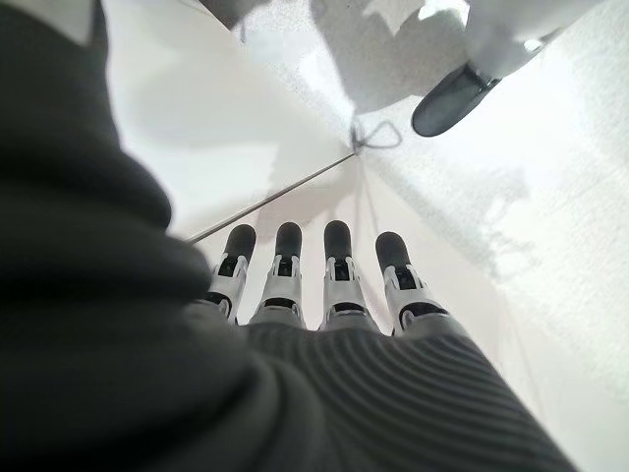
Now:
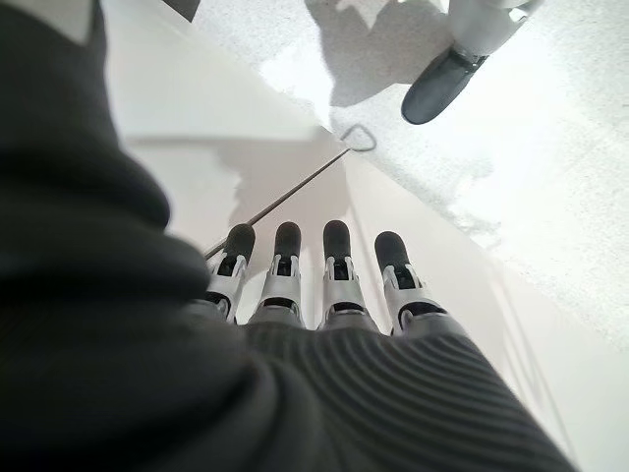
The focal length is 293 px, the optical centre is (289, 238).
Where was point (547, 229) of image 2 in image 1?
[546, 257]
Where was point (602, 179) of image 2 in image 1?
[607, 213]
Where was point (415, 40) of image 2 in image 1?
[432, 52]
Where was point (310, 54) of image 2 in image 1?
[326, 56]
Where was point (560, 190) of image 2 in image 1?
[563, 219]
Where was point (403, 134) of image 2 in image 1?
[410, 145]
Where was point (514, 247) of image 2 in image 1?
[510, 271]
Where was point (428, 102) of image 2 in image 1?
[439, 116]
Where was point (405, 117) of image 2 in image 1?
[414, 128]
